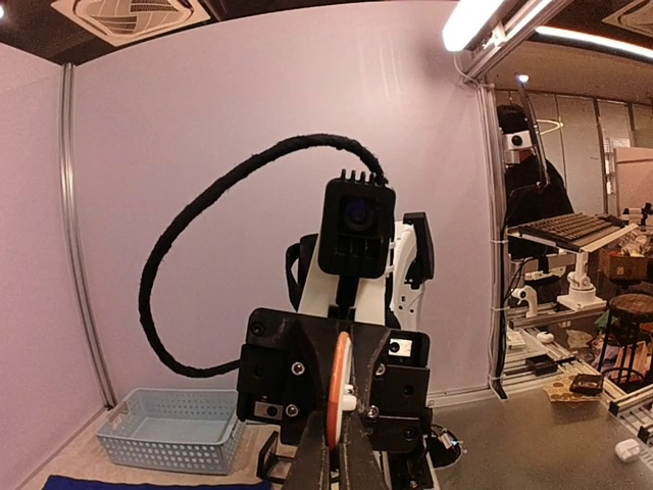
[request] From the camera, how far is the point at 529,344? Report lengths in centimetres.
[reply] 95.9cm
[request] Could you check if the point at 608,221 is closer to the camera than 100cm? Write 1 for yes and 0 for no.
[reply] 1
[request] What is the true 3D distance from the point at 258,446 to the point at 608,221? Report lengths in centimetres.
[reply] 94.7cm
